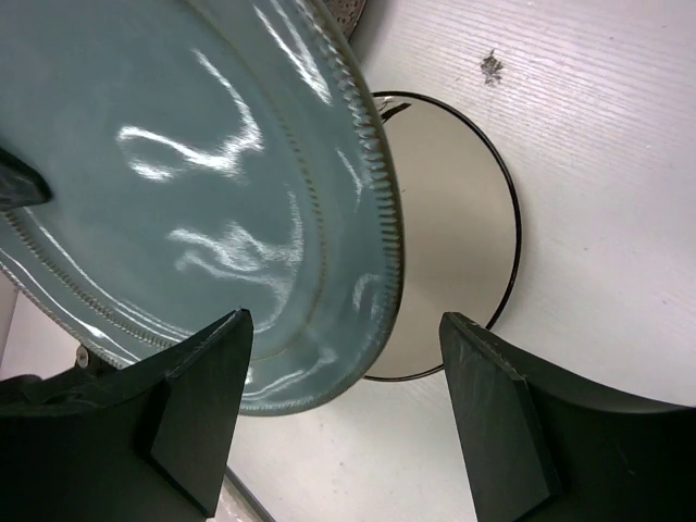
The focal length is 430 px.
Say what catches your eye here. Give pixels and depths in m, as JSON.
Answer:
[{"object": "beige plate", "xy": [457, 239], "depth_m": 0.297}]

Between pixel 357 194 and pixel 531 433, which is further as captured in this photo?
pixel 357 194

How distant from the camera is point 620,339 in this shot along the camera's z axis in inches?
10.17

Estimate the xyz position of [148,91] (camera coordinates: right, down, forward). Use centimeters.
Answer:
(-6.8, -5.8, 14.7)

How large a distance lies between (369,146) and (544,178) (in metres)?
0.214

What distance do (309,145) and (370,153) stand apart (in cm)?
2.2

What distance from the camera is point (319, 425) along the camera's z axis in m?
0.380

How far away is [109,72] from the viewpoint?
0.145 metres

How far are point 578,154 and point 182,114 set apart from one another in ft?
0.771

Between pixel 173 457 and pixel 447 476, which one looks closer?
pixel 173 457

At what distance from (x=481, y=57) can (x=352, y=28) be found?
98mm

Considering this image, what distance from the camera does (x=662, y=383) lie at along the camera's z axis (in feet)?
0.815

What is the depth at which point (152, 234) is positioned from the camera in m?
0.182

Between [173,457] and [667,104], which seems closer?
[173,457]

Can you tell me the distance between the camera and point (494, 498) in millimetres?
95

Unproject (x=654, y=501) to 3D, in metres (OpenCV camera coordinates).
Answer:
(0.036, 0.029, 0.050)

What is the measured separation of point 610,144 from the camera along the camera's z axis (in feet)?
0.841

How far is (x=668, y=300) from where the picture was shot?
245 mm
